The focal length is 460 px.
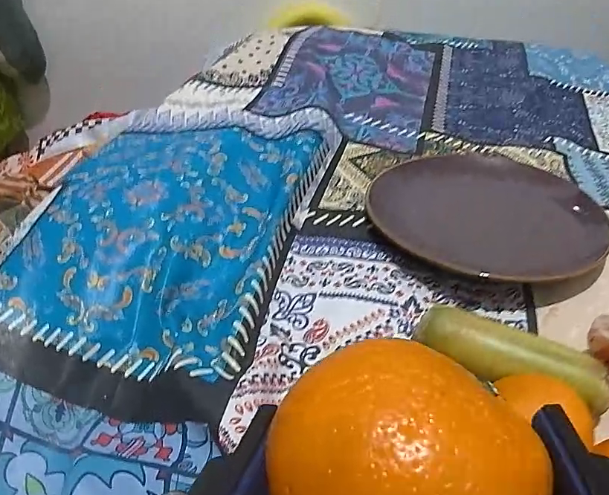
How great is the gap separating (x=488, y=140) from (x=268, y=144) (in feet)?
0.79

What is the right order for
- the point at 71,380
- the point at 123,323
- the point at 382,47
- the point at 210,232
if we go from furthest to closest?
the point at 382,47, the point at 210,232, the point at 123,323, the point at 71,380

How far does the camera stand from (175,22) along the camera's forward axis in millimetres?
1254

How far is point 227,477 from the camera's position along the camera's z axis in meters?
0.08

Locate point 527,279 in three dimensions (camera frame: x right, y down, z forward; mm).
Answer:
(132, 18, 249)

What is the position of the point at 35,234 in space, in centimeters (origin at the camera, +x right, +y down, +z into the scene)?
(-20.3, -1.5, 29.8)

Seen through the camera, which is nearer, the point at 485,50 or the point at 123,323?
the point at 123,323

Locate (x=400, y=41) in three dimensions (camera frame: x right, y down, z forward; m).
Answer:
(0.128, -0.311, 0.628)

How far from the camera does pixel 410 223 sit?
12.95 inches

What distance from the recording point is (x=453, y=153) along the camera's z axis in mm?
450

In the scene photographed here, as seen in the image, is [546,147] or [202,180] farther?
[546,147]

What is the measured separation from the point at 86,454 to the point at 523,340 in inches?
9.57

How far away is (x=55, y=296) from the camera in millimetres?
270

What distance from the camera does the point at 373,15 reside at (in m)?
1.26

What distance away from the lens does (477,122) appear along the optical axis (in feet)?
1.63

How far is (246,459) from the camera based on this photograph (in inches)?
3.52

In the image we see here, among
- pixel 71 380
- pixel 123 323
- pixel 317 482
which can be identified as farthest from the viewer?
pixel 123 323

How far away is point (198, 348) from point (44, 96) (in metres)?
1.53

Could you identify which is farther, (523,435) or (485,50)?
(485,50)

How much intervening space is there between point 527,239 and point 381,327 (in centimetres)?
13.6

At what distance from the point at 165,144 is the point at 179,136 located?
22 mm

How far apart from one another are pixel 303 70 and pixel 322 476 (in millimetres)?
493

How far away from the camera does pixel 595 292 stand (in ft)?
0.88
